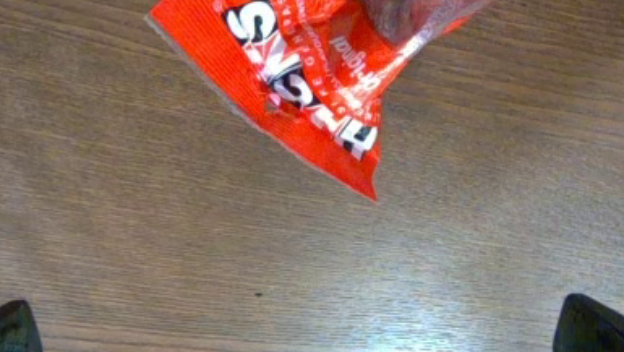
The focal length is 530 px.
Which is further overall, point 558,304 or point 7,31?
point 558,304

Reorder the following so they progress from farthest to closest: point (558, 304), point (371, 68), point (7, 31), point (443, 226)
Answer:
point (558, 304) → point (443, 226) → point (7, 31) → point (371, 68)

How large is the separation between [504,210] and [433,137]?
0.057m

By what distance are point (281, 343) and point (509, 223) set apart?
135mm

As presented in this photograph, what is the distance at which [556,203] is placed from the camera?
0.906 feet

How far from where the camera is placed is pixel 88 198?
0.247 meters

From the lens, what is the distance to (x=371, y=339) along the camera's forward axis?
0.947 feet

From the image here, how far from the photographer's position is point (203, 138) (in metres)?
0.244

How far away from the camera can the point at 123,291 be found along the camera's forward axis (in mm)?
263

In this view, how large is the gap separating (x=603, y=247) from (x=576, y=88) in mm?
91

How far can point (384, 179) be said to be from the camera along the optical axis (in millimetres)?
261

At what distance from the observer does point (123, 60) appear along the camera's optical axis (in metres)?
0.229

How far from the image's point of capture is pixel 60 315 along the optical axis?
0.865 feet

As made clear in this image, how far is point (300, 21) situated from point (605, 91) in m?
0.163

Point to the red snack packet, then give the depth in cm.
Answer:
(347, 26), 20.2 cm

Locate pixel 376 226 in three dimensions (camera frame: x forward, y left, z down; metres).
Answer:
(0.268, -0.032, 0.025)

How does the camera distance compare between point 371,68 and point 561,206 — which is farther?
point 561,206

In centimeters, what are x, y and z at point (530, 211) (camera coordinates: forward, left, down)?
(27.6, -11.3, 1.8)
